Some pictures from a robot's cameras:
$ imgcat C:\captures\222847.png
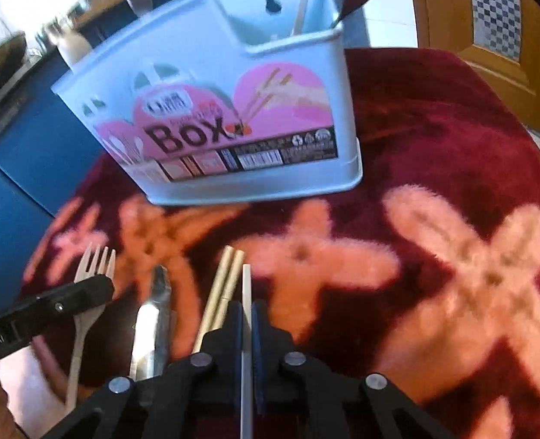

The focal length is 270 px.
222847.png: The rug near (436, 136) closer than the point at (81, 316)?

no

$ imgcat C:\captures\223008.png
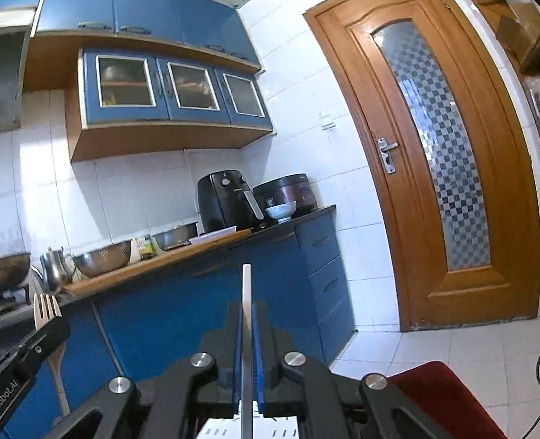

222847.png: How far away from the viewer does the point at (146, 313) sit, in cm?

14.1 centimeters

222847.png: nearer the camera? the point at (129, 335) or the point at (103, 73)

the point at (103, 73)

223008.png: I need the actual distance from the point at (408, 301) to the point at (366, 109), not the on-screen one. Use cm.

103.4 centimeters

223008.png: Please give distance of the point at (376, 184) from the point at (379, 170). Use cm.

8.0 centimeters

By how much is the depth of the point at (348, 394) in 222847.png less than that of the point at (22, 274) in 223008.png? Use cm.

44.0 centimeters

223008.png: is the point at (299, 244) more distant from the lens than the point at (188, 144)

no

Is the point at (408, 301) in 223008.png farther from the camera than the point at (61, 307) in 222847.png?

yes

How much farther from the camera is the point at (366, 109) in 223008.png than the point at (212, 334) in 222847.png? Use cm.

113.7 centimeters

